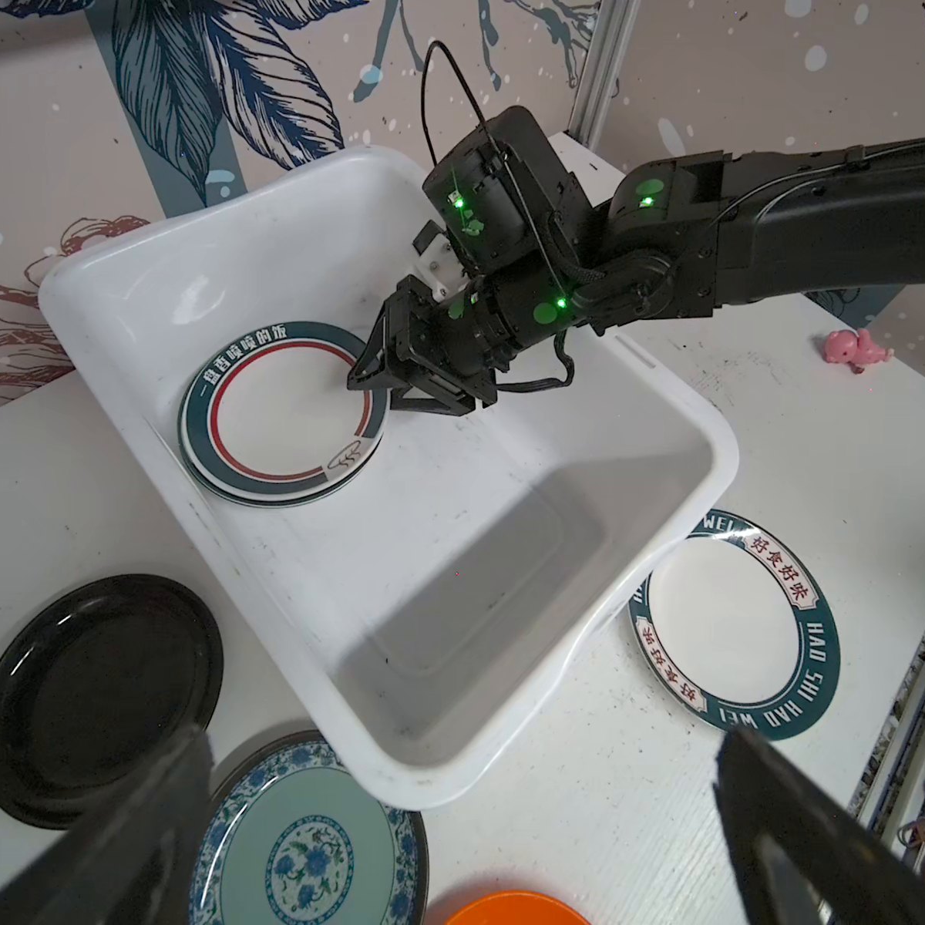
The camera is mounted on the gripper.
Versus the plastic bin located at x=447, y=496, is the black plate located at x=98, y=696 further right or further left in the image? -> left
Considering only the vertical axis of the image, is the black plate located at x=98, y=696 down or up from the plastic bin located at x=447, y=496? -> down
